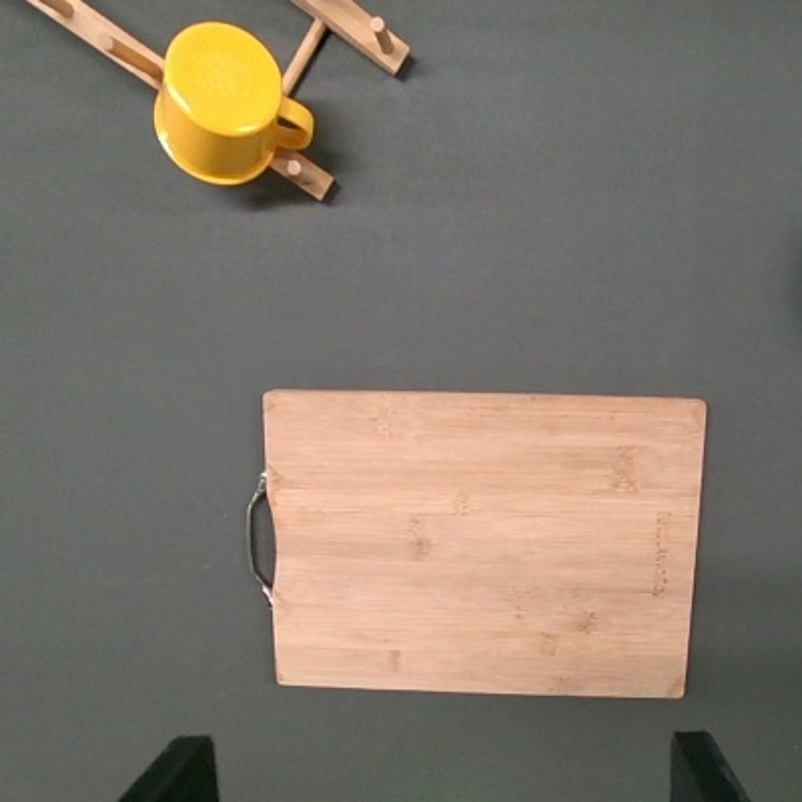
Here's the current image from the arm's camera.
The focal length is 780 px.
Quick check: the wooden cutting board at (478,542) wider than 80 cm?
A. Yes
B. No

B

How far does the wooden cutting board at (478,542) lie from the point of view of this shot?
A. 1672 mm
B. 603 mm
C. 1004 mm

B

